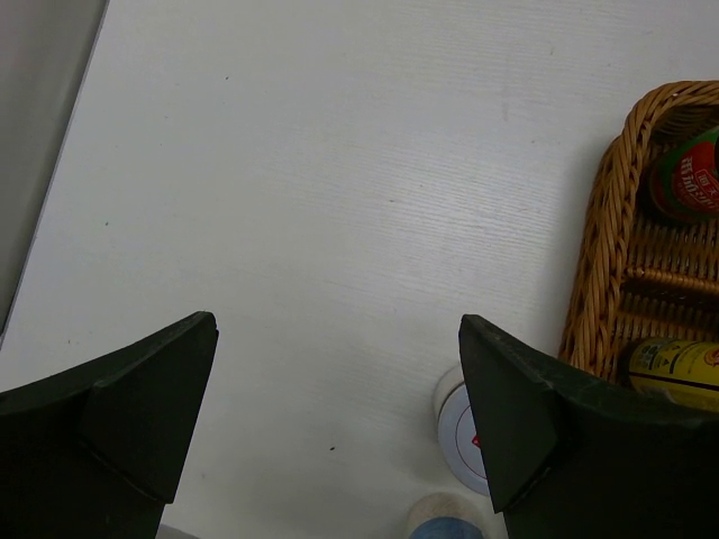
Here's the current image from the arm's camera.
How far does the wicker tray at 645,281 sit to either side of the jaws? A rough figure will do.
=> 18 centimetres to the right
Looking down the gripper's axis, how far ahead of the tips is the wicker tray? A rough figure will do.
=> About 8 centimetres
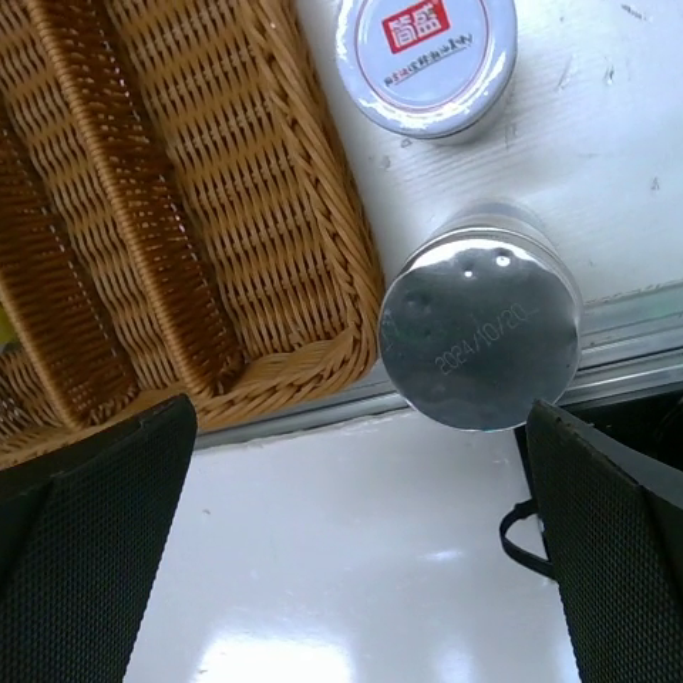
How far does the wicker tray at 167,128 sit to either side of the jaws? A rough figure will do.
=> 11 centimetres to the left
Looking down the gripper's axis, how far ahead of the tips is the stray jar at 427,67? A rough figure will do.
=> About 10 centimetres
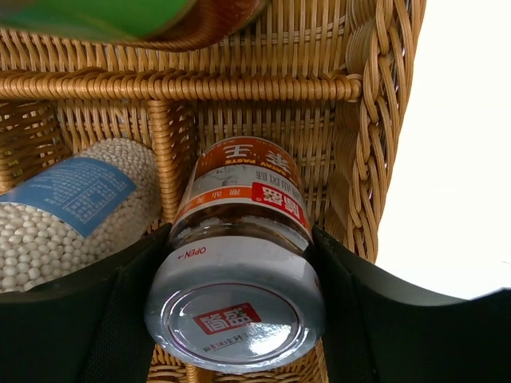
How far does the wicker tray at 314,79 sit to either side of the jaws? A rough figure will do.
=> 3 centimetres to the right
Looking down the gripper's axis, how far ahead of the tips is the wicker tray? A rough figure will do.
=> About 4 centimetres
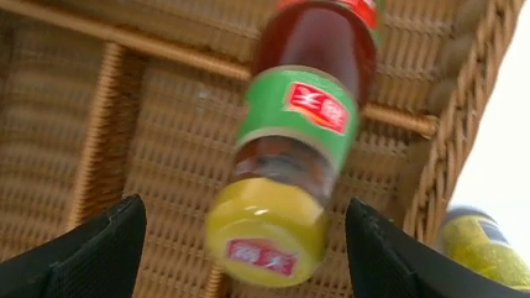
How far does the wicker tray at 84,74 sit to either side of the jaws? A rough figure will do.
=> 11 centimetres to the left
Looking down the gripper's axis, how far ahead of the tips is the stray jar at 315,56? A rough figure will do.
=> About 5 centimetres
